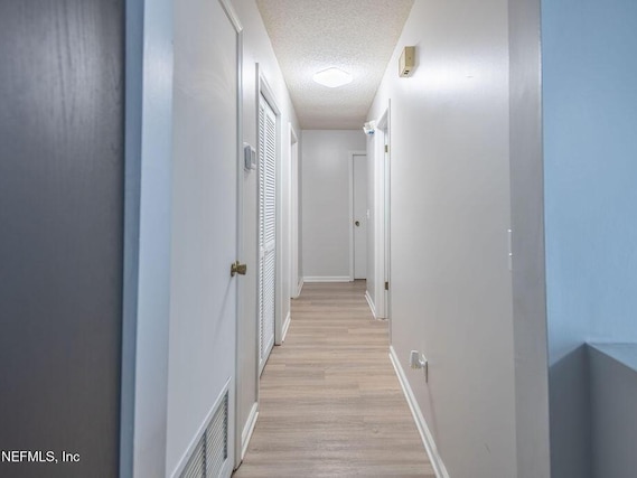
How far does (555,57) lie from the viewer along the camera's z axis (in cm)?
71

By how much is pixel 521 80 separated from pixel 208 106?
93 cm

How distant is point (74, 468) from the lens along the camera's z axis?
18.7 inches

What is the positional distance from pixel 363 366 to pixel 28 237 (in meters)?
2.63

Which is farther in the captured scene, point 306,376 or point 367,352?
point 367,352

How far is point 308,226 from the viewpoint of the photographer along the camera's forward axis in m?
6.03

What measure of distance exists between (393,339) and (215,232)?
1.97m

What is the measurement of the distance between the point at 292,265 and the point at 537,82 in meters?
3.94

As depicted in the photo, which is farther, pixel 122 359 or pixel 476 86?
pixel 476 86

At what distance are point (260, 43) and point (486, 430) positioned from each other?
2287mm

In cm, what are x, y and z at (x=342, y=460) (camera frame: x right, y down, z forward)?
(11, 102, 171)

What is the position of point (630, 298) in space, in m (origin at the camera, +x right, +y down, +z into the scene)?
(0.59, 0.11, 0.71)

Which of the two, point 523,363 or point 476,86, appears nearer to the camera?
point 523,363

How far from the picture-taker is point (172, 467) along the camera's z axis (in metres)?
0.97

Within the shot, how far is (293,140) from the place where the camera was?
4.63 metres

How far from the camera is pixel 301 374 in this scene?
262cm

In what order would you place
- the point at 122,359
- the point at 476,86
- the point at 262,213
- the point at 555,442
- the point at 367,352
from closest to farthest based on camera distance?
1. the point at 122,359
2. the point at 555,442
3. the point at 476,86
4. the point at 262,213
5. the point at 367,352

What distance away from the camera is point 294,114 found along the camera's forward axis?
460cm

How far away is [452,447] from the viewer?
1453mm

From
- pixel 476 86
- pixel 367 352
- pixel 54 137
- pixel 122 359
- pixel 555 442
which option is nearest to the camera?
pixel 54 137

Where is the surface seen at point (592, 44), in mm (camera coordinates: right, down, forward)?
(522, -371, 714)

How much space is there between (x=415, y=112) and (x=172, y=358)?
1.78m

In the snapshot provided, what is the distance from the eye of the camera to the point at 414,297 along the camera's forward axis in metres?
2.13
